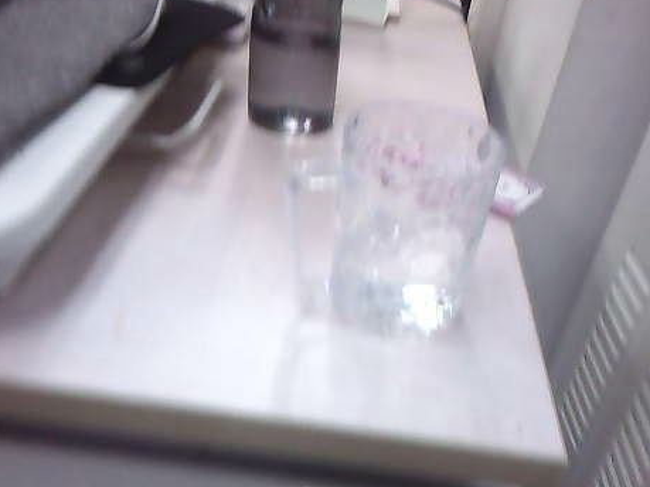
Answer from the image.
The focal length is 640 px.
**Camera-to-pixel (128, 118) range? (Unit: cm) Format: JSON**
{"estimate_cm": 39.7}

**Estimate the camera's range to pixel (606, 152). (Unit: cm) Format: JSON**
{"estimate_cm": 51.4}

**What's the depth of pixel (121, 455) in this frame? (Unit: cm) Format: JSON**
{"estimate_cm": 32.6}

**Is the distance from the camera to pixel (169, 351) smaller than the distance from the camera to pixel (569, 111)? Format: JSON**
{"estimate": true}

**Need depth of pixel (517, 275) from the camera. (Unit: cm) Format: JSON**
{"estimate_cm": 39.0}

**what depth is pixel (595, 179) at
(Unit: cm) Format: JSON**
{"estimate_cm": 52.8}

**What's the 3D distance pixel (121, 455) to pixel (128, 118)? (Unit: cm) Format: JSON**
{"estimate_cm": 19.7}

